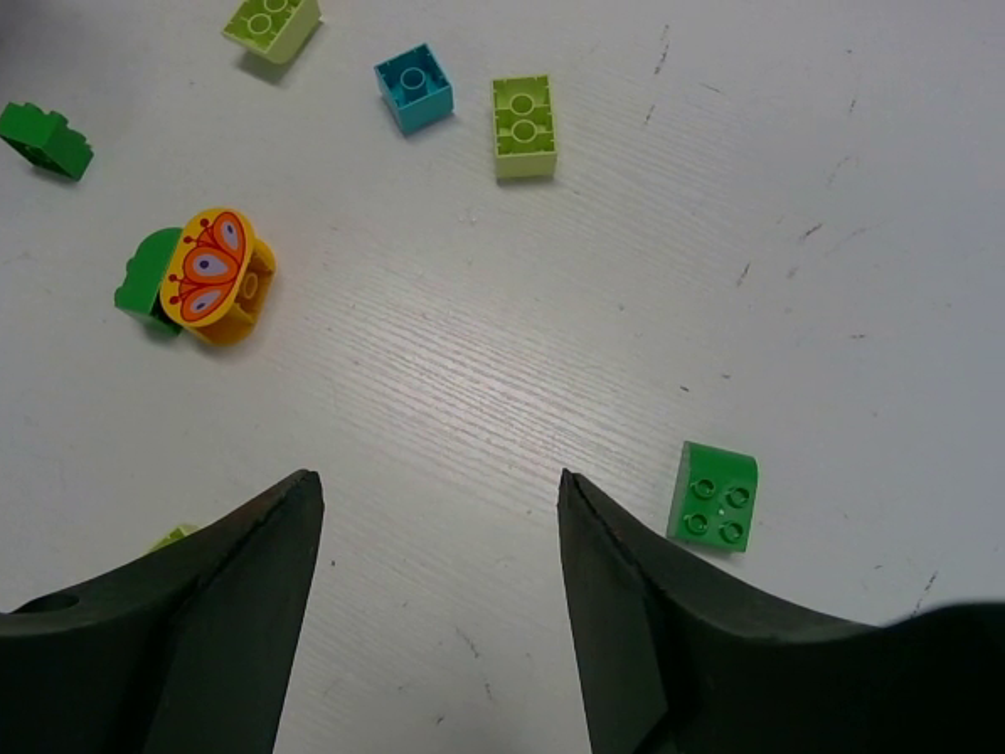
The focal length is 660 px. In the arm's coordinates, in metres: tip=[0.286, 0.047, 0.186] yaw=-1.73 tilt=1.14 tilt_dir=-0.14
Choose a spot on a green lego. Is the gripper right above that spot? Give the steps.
Green lego: at (711, 514)
Spot straight below the gripper: (470, 539)
Error right in the picture ≈ 0.109 m
Error up in the picture ≈ 0.009 m
Picture right, in the arm's axes = (cos(yaw), sin(yaw)) = (cos(-1.73), sin(-1.73)) = (-0.159, -0.987)
Picture up, in the arm's axes = (-sin(yaw), cos(yaw)) = (0.987, -0.159)
Move = error right · picture right + error up · picture up = 0.109 · (-0.159, -0.987) + 0.009 · (0.987, -0.159) = (-0.008, -0.109) m
Goal = tip + move = (0.286, 0.047) + (-0.008, -0.109) = (0.278, -0.062) m
Distance to move = √((-0.008)² + (-0.109)²) = 0.109 m
Lined up (within 0.02 m)? 0.109 ≥ 0.02, so no
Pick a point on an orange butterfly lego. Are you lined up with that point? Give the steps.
Orange butterfly lego: at (214, 260)
Spot straight below the gripper: (470, 539)
Error right in the picture ≈ -0.125 m
Error up in the picture ≈ 0.132 m
Picture right, in the arm's axes = (cos(yaw), sin(yaw)) = (cos(-1.73), sin(-1.73)) = (-0.159, -0.987)
Picture up, in the arm's axes = (-sin(yaw), cos(yaw)) = (0.987, -0.159)
Move = error right · picture right + error up · picture up = -0.125 · (-0.159, -0.987) + 0.132 · (0.987, -0.159) = (0.150, 0.102) m
Goal = tip + move = (0.286, 0.047) + (0.150, 0.102) = (0.436, 0.149) m
Distance to move = √(0.150² + 0.102²) = 0.181 m
Lined up (within 0.02 m)? 0.181 ≥ 0.02, so no
